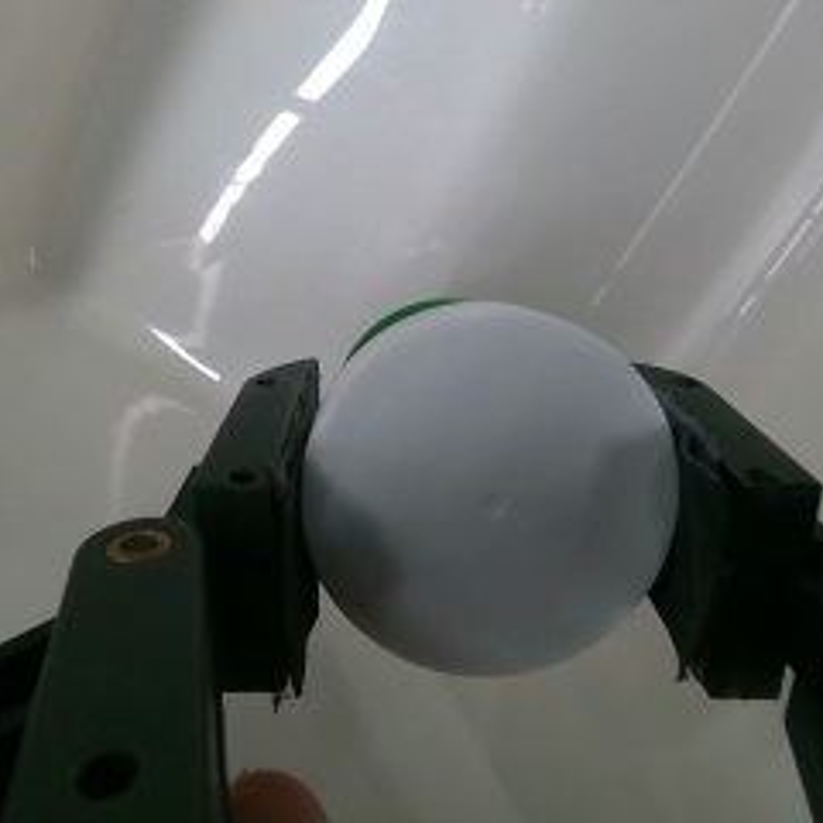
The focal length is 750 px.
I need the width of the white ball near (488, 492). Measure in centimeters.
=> About 4.4 cm.
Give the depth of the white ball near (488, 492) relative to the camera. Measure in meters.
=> Estimated at 0.087 m.
